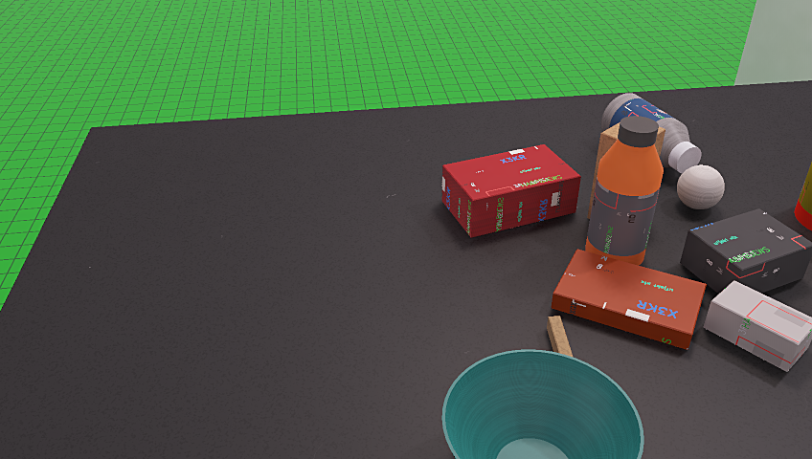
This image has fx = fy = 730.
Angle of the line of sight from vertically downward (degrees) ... 55
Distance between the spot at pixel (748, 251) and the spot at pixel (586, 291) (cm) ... 13.8
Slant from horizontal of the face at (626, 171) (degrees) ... 63
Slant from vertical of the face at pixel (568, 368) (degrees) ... 24
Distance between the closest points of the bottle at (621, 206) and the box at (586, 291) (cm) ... 0.7
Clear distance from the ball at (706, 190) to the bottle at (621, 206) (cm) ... 7.5
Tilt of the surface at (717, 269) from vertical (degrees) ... 0
